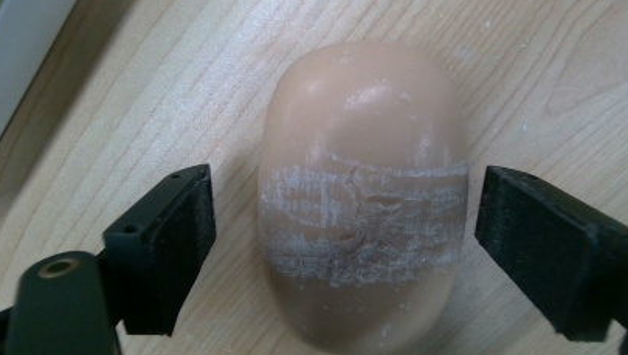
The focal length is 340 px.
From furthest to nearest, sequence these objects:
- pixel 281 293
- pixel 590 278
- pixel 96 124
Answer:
pixel 96 124 → pixel 281 293 → pixel 590 278

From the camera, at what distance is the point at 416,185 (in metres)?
0.078

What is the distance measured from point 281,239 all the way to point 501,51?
0.086m

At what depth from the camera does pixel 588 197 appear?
4.33 inches

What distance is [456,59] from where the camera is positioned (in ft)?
0.335

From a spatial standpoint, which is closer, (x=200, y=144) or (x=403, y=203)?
(x=403, y=203)

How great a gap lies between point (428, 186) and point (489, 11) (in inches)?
2.39

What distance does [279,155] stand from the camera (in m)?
0.079

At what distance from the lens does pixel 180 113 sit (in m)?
0.107

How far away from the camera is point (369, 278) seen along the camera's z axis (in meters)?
0.082

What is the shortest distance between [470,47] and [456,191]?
49 millimetres

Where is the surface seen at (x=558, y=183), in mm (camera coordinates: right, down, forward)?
(80, 2, 109)

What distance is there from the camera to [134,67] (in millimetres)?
104

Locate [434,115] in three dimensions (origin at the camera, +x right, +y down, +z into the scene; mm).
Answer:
(28, -14, 78)

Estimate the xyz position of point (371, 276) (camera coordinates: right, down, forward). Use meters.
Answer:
(0.014, 0.024, 0.082)

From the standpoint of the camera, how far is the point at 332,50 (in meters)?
0.083

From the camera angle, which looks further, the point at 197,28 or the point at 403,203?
the point at 197,28

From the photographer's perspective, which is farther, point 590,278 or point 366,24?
point 366,24

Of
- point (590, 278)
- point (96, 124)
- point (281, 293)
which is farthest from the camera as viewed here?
point (96, 124)

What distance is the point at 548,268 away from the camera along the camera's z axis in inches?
2.80

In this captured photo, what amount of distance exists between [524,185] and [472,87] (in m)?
0.039

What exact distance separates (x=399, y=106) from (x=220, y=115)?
0.190ft

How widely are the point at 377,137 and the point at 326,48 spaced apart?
1.21 inches
